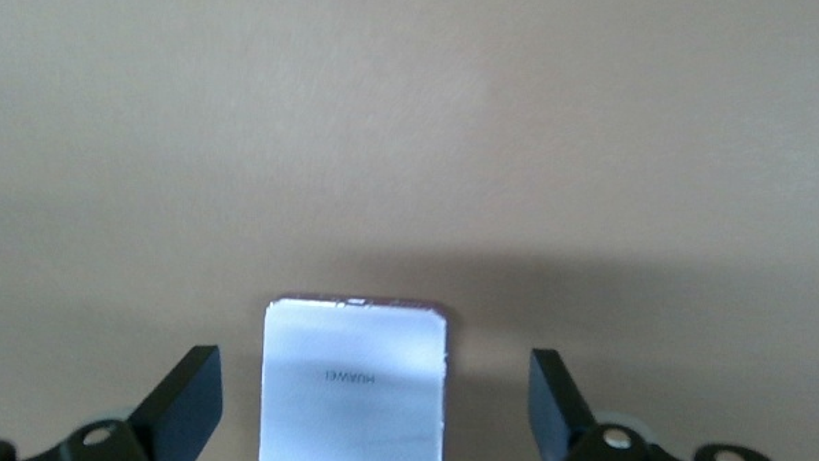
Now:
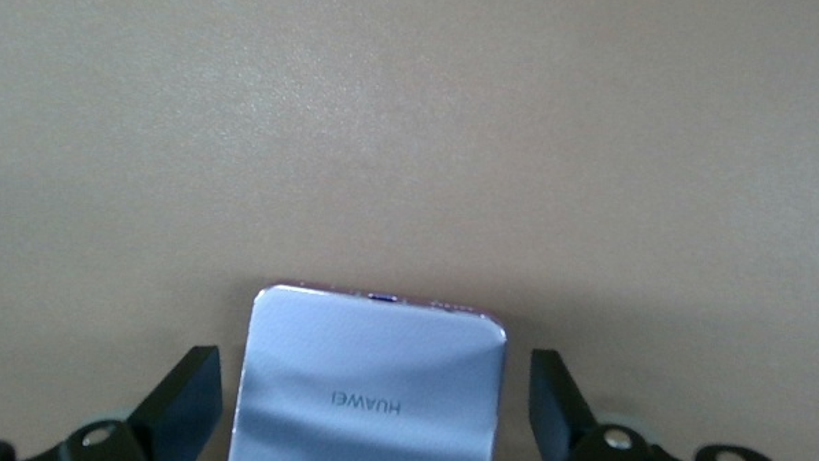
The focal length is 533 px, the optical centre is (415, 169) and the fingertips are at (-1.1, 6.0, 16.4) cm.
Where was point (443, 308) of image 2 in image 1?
[399, 305]
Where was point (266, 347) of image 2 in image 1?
[278, 342]
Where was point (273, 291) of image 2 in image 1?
[278, 304]
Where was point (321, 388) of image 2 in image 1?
[318, 369]
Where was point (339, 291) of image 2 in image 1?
[324, 299]
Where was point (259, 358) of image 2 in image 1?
[274, 349]
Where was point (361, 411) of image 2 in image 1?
[347, 383]
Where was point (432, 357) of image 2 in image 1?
[393, 342]
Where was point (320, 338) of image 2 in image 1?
[314, 334]
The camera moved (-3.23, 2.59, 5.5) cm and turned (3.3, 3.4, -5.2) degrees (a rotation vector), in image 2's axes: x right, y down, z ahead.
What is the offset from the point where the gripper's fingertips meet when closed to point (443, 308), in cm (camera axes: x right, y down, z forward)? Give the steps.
Same point in image 1: (399, 305)
Lens distortion: small
With the camera's turn undone = (399, 305) rotated by (-3.3, -3.4, 5.2) degrees = (353, 335)
Shift in x = 353 - 443 = -90 px
Pixels from centre = 353 - 415 = -62 px
Depth = (focal length * move right - pixels from centre * move ahead) / shift = (533 * (-3.23) - (-62) * 5.5) / (-90) = (-1721.59 - (-341)) / (-90) = -1380.59 / (-90) = 15.3 cm
Right of the camera = (x - centre x) * depth / focal length = (443 - 415) * 15.3 / 533 = 0.8 cm
Down from the camera = (y - centre y) * depth / focal length = (308 - 169) * 15.3 / 533 = 4.0 cm
From the fingertips = (right, down, depth) - fingertips = (0.8, 4.0, 15.3) - (-1.1, 6.0, 16.4) = (1.9, -2.0, -1.1) cm
Between the fingers? no
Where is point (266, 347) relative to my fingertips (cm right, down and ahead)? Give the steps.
Same point in image 1: (278, 342)
Lens distortion: small
With the camera's turn undone = (278, 342) rotated by (-3.3, -3.4, 5.2) degrees = (223, 365)
Shift in x = 223 - 266 = -43 px
Pixels from centre = 223 - 415 = -192 px
Depth = (focal length * move right - pixels from centre * move ahead) / shift = (533 * (-3.23) - (-192) * 5.5) / (-43) = (-1721.59 - (-1056)) / (-43) = -665.59 / (-43) = 15.5 cm
Right of the camera = (x - centre x) * depth / focal length = (266 - 415) * 15.5 / 533 = -4.3 cm
Down from the camera = (y - centre y) * depth / focal length = (347 - 169) * 15.5 / 533 = 5.2 cm
From the fingertips = (right, down, depth) - fingertips = (-4.3, 5.2, 15.5) - (-1.1, 6.0, 16.4) = (-3.2, -0.8, -0.9) cm
Between the fingers? maybe
